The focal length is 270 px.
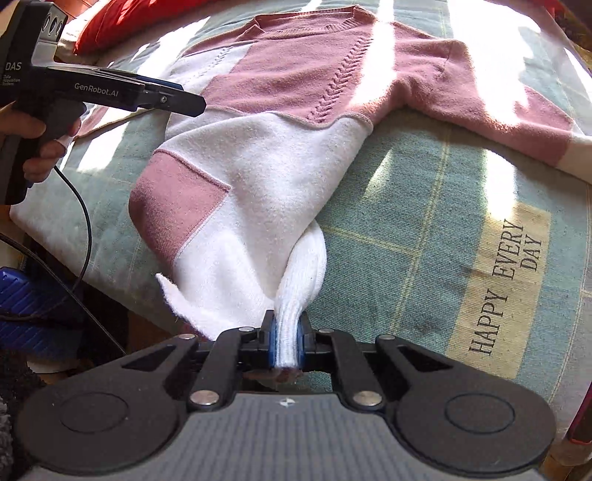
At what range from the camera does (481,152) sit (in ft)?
0.69

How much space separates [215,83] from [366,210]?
27.5 centimetres

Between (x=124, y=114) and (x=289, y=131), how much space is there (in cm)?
43.3

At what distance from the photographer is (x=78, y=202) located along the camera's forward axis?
42.8cm

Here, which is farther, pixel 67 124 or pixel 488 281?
pixel 488 281

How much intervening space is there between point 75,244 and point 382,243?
1.659 feet

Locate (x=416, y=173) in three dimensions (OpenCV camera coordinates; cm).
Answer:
(12.2, -7.5, 23.0)

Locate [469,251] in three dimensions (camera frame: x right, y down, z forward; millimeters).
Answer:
(158, -2, 200)

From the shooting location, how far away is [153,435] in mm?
41

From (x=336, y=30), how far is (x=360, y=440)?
0.45 m

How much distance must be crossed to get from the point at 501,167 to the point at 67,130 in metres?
0.40

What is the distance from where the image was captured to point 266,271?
184mm

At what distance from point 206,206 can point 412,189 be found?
0.592ft

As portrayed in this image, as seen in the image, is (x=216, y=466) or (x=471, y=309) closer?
(x=216, y=466)

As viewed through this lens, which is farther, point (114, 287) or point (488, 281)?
point (114, 287)

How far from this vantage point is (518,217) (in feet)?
0.61

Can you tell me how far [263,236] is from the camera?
7.57 inches

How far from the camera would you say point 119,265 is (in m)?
0.34

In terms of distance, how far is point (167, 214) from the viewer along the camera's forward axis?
21.1 cm

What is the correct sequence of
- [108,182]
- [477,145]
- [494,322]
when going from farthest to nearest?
[108,182], [477,145], [494,322]

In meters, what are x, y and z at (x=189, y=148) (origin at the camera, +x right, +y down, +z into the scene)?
(-0.088, -0.095, 0.226)

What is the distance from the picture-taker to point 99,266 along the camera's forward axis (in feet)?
1.17

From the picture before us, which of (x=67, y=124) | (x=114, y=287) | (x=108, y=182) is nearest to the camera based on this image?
(x=67, y=124)
